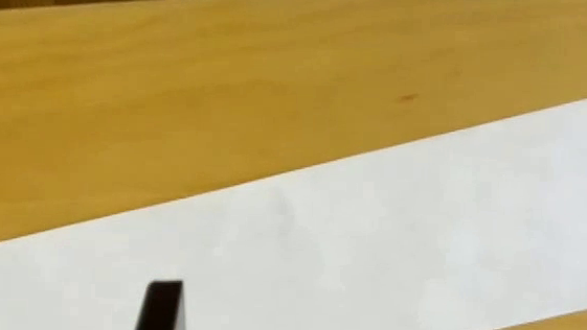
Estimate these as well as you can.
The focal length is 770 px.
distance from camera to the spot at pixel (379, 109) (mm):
253
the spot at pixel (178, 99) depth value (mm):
249
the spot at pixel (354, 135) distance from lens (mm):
254
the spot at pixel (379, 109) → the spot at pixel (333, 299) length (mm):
67
